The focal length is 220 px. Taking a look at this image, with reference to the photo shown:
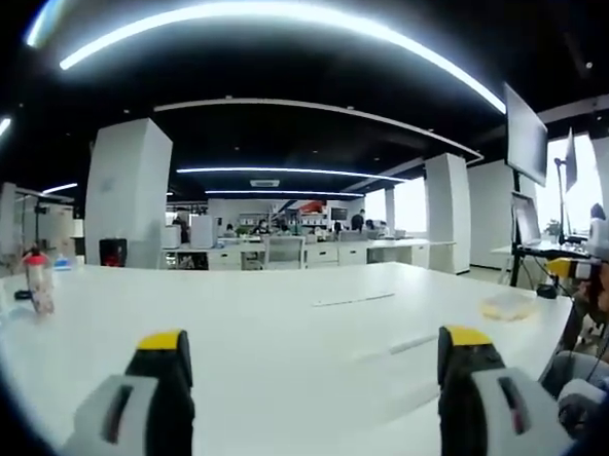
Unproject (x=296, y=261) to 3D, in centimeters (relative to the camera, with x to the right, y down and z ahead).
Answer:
(-8.8, 37.6, 242.1)

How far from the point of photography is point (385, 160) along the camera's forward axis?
15.920 feet

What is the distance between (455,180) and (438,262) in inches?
70.73

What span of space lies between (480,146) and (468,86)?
231.6cm

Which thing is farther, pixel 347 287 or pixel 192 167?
pixel 192 167

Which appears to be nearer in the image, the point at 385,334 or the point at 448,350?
the point at 448,350

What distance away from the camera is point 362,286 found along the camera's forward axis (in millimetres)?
813

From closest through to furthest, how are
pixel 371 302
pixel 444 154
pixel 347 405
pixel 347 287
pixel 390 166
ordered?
1. pixel 347 405
2. pixel 371 302
3. pixel 347 287
4. pixel 444 154
5. pixel 390 166

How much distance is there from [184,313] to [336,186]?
5.80m

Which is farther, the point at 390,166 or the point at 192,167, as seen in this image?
the point at 390,166

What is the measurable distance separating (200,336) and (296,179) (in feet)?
17.87

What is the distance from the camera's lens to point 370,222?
5403 mm

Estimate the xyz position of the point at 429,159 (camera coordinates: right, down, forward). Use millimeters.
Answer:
(2888, -1607, 4244)

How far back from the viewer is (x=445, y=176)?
12.418 ft

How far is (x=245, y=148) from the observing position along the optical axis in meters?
4.07

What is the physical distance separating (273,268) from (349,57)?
2513mm

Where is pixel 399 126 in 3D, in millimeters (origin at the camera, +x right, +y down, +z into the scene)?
(1636, -1769, 3201)

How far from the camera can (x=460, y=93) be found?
1955 mm

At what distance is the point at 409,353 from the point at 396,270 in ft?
2.70

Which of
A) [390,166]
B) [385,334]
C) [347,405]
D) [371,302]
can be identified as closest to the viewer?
[347,405]

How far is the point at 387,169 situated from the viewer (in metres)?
5.48

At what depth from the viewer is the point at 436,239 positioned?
411.9 cm

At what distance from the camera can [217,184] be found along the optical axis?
5.34 m
